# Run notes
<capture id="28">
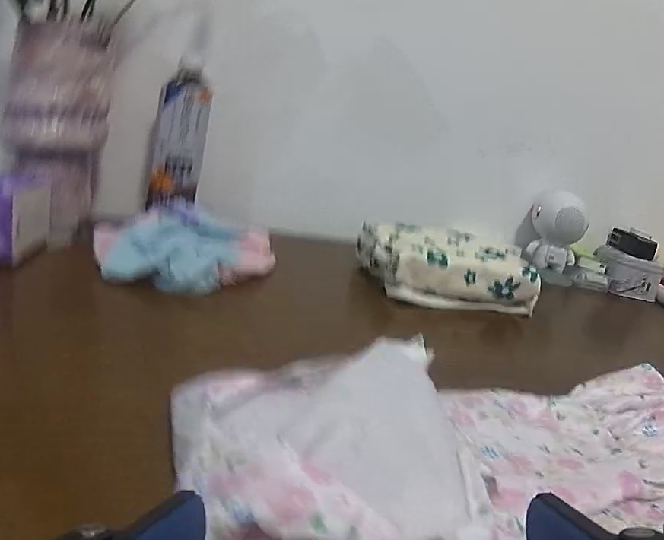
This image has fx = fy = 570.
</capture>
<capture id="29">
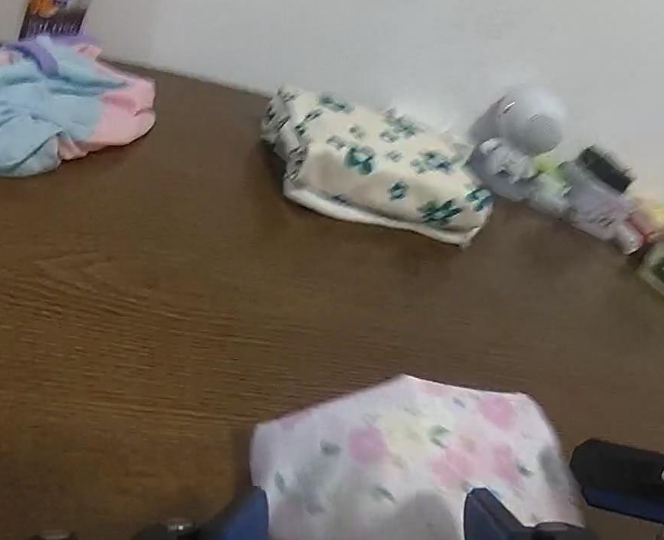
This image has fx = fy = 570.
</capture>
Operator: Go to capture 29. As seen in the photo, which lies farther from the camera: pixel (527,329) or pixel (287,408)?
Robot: Pixel (527,329).
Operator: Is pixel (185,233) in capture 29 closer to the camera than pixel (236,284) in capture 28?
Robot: Yes.
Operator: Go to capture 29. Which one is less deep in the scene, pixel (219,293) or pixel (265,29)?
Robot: Pixel (219,293).
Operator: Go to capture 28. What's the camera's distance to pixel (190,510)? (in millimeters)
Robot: 124 millimeters.
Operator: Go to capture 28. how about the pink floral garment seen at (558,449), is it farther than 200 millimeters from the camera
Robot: Yes.
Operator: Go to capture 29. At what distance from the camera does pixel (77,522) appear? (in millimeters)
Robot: 171 millimeters.
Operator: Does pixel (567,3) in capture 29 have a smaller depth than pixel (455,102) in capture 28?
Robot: Yes.
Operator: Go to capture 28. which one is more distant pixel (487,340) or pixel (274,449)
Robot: Pixel (487,340).
